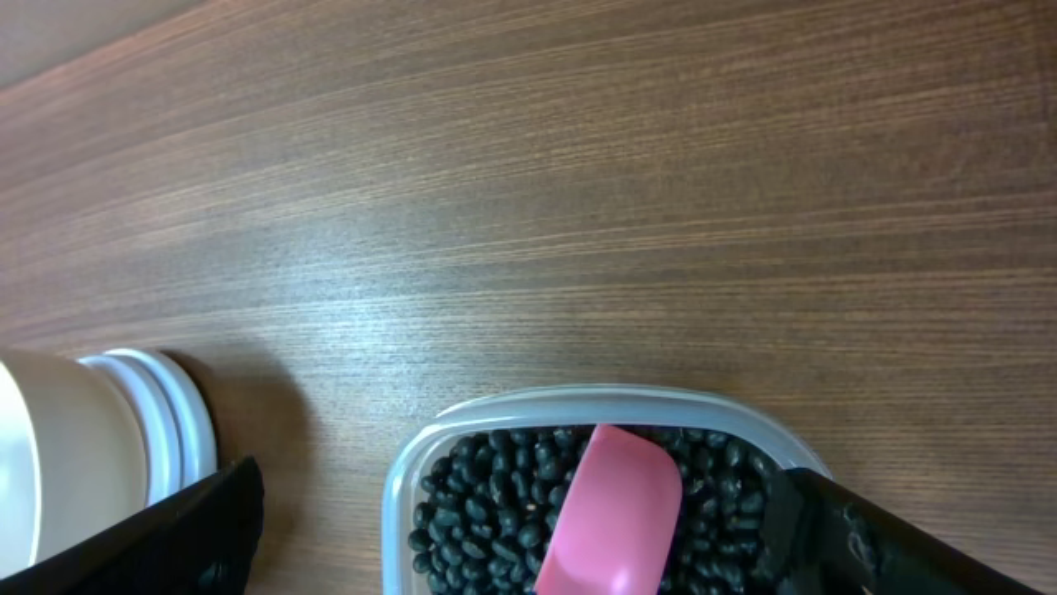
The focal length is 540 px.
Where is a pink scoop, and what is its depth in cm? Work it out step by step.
Location: (611, 542)
Edges: (564, 506), (668, 543)
Span in pixels = sqrt((668 - 564)^2 + (543 - 506)^2) = 110 px
Actual span: about 3.5 cm
Depth = focal length * actual span / span in pixels = 540 * 3.5 / 110 = 17.2 cm
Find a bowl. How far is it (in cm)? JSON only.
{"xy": [578, 404], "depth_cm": 18.5}
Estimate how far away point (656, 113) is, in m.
0.256
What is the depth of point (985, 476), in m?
0.197
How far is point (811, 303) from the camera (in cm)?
22.4
